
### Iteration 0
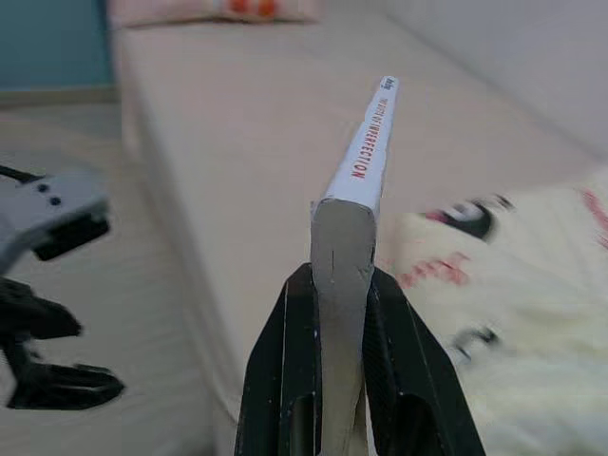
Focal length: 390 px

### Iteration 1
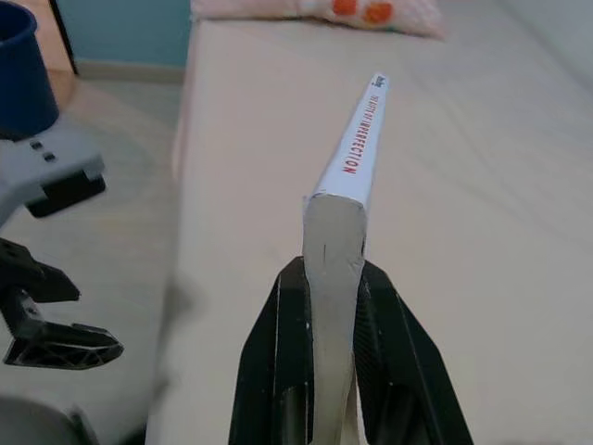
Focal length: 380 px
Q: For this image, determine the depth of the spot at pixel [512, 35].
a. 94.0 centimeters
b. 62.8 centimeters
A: a
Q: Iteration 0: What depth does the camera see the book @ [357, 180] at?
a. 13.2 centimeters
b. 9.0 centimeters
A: b
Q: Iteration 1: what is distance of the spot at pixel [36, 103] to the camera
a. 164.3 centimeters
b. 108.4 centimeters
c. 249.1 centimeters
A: b
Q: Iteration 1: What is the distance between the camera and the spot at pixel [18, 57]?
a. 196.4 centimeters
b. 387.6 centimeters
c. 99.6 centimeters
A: c
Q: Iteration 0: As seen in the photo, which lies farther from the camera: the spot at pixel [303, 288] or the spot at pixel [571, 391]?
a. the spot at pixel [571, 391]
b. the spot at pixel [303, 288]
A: a
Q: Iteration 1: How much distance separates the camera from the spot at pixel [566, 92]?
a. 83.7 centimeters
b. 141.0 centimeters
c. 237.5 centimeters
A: a
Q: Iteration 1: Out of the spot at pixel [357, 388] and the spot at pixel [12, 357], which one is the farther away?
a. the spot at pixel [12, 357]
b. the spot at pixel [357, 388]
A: a
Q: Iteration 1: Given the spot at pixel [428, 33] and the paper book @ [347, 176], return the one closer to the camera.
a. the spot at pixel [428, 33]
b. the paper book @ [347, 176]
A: b
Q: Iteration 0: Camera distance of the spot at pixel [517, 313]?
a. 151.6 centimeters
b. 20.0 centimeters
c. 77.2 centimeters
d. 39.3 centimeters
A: d
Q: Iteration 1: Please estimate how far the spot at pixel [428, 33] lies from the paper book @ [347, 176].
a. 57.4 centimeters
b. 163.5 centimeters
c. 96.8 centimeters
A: c
